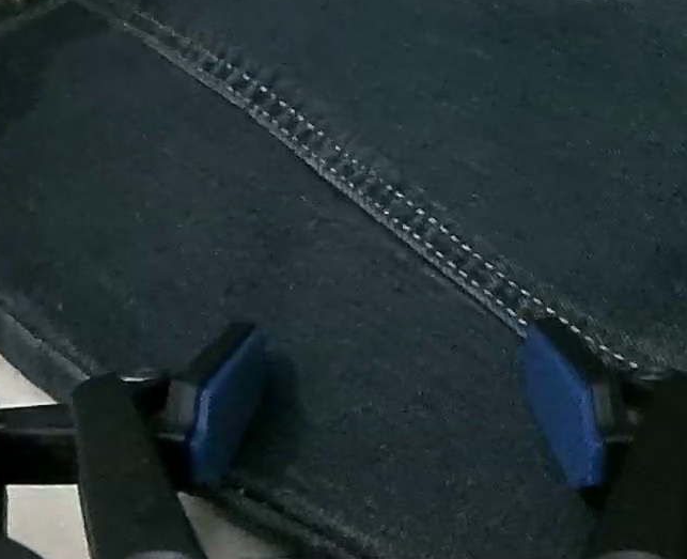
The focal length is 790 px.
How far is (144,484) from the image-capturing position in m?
0.08

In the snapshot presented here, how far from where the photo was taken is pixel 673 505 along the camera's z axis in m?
0.07

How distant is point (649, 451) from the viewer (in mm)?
78

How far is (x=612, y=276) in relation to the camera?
153 millimetres

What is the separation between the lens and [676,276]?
0.483ft

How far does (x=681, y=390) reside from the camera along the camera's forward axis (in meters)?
0.09

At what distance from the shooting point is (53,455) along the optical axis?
9.6cm

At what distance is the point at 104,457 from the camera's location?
81 mm
